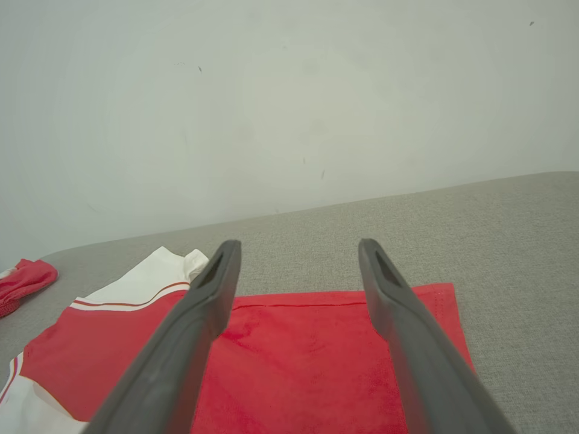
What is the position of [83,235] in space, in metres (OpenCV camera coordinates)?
(-0.538, 0.048, 0.802)

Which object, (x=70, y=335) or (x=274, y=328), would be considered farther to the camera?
(x=70, y=335)

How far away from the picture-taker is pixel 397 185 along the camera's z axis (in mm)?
600

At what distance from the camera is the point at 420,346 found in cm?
6.6

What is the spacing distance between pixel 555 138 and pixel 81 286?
0.818 metres

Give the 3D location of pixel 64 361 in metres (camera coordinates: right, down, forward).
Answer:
(-0.214, 0.138, 0.289)

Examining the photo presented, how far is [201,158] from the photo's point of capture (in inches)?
25.04

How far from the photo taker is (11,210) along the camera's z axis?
2.634ft

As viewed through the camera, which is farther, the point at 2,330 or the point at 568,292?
the point at 2,330

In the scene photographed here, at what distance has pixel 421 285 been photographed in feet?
0.875

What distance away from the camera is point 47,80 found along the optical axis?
1.990ft

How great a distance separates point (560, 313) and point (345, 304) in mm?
167

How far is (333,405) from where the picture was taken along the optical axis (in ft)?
0.642

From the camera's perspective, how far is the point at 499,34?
17.54 inches

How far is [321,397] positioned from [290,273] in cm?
14.1

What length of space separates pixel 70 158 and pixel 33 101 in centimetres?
13.0

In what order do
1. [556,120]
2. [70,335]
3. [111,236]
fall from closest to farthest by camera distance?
[70,335]
[556,120]
[111,236]

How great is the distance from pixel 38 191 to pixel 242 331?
2.541ft

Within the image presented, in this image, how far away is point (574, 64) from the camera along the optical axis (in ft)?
1.457

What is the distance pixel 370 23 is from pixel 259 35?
0.611 feet

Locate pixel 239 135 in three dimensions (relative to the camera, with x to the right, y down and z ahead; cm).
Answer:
(-9.8, -16.1, 59.9)

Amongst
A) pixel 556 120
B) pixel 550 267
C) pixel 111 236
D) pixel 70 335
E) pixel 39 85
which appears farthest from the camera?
pixel 111 236

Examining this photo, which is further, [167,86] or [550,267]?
[167,86]
